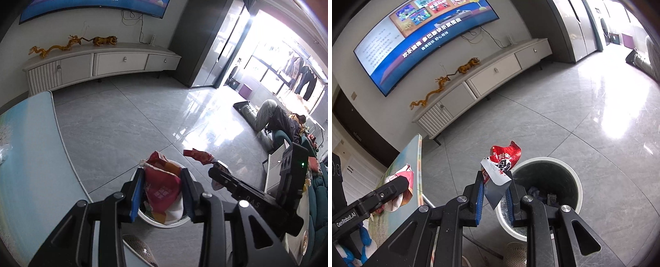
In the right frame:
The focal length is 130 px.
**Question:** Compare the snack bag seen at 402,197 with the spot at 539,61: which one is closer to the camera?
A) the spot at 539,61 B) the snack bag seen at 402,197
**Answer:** B) the snack bag seen at 402,197

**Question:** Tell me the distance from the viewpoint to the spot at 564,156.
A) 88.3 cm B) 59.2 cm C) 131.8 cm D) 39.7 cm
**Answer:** B) 59.2 cm

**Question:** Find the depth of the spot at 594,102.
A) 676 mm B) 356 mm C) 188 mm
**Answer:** A) 676 mm

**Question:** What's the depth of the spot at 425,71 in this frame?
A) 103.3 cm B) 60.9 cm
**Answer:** A) 103.3 cm

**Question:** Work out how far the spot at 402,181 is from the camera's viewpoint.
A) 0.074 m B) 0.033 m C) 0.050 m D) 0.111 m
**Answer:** D) 0.111 m

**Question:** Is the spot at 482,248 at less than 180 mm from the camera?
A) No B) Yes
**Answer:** A) No

